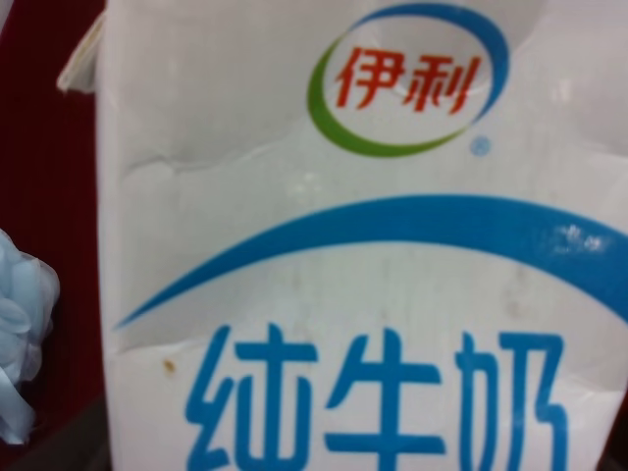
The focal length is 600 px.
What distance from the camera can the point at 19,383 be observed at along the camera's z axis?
371 millimetres

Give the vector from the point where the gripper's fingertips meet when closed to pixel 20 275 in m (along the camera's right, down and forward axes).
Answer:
(-0.187, -0.004, 0.253)

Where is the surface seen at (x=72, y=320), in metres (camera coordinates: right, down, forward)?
(-0.165, 0.056, 0.406)

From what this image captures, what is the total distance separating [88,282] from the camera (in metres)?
0.41

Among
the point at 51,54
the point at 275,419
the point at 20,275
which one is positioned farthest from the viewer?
the point at 51,54

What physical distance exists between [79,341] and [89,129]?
0.15 m

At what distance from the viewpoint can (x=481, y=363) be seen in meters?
0.06

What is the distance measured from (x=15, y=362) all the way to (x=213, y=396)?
0.36 metres

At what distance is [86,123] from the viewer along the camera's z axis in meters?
0.44

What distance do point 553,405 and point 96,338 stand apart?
380mm

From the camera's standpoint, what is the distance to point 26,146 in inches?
17.70

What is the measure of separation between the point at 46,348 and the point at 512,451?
0.39m

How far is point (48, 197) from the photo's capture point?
434mm

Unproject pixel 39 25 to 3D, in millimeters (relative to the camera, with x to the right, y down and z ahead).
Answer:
(-216, -166, 471)

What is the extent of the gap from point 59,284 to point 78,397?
7.6 centimetres

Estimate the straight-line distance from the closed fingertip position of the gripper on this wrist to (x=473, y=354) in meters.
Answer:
0.06

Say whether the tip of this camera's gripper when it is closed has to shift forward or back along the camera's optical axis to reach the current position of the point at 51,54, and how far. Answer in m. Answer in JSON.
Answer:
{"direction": "forward", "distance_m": 0.342}

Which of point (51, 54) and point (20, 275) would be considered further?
point (51, 54)

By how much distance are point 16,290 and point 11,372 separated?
0.159 ft

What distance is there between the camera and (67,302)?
1.344ft

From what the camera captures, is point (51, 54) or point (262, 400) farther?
point (51, 54)

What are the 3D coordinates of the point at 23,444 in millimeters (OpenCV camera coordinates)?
(-191, 135, 392)

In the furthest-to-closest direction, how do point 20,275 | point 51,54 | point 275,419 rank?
point 51,54 > point 20,275 > point 275,419

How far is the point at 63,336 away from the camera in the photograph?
1.328 ft

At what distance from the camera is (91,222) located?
0.42 metres
